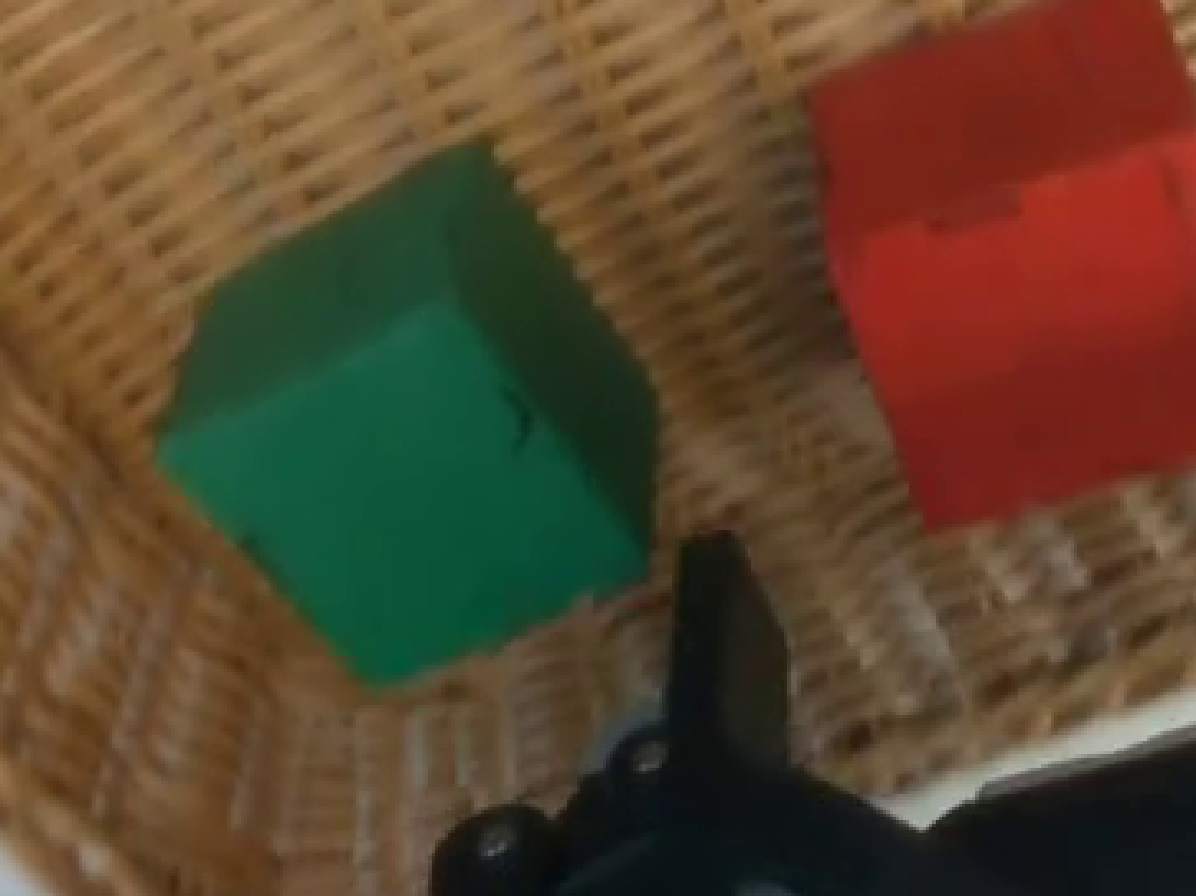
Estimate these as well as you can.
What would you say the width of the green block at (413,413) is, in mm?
I'd put it at 64 millimeters.
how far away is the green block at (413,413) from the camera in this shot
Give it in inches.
The depth is 10.5 inches.
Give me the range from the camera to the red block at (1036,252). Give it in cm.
25.5 centimeters from the camera.
